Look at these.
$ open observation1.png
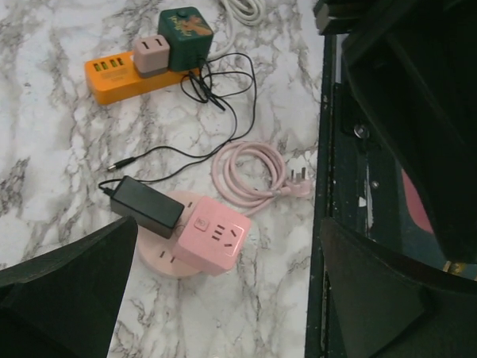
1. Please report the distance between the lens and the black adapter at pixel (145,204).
31.4 centimetres.
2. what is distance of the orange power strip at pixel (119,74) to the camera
41.2 centimetres.
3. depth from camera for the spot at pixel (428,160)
10.5 centimetres.
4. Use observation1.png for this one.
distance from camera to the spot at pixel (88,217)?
36.3 centimetres.
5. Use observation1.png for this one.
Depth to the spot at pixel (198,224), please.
30.6 centimetres.
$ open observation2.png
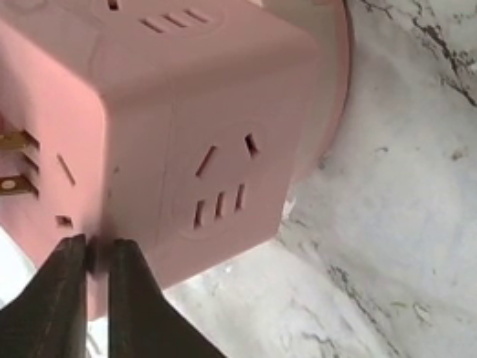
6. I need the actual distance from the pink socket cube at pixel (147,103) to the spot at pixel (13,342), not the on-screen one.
5.8 centimetres.
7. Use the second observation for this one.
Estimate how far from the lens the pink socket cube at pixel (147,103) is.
13.3 centimetres.
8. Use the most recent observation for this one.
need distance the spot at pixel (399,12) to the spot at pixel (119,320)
11.6 centimetres.
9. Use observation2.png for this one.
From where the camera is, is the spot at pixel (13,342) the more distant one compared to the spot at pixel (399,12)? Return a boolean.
False
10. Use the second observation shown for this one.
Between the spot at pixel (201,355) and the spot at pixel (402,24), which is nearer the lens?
The spot at pixel (201,355).
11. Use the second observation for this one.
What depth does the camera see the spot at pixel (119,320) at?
9.9 centimetres.
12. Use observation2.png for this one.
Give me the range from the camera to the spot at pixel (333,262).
22.3 centimetres.
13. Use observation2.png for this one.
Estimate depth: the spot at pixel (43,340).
9.0 centimetres.
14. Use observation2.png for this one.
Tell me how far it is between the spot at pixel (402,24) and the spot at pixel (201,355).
11.9 centimetres.
